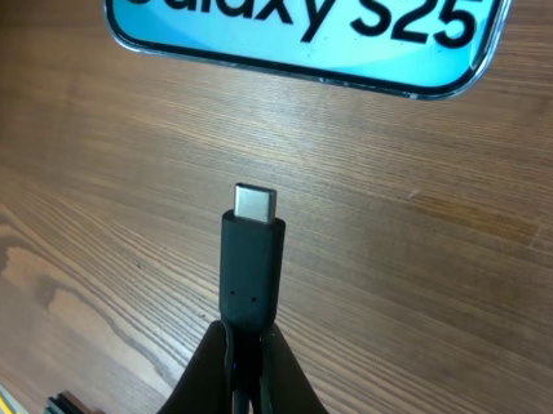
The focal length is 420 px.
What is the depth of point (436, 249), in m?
0.325
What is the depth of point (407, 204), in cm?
34.0
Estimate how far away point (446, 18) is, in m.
0.063
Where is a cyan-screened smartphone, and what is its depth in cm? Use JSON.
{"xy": [374, 22], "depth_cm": 6.6}
